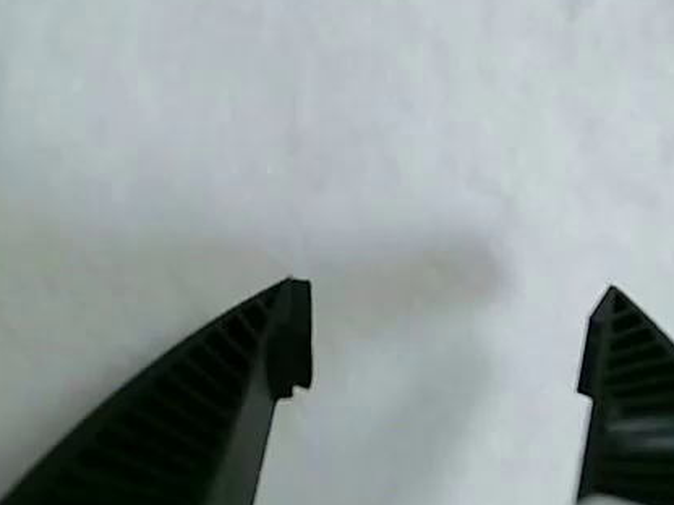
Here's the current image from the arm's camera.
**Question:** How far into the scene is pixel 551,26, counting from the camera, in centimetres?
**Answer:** About 15.6 centimetres

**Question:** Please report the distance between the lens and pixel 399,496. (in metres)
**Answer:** About 0.155 metres

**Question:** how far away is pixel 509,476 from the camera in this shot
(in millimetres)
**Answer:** About 154 millimetres

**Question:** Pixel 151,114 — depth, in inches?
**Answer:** About 6.2 inches

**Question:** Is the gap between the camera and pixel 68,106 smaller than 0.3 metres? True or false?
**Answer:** True

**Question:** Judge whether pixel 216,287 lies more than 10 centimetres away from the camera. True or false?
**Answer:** True

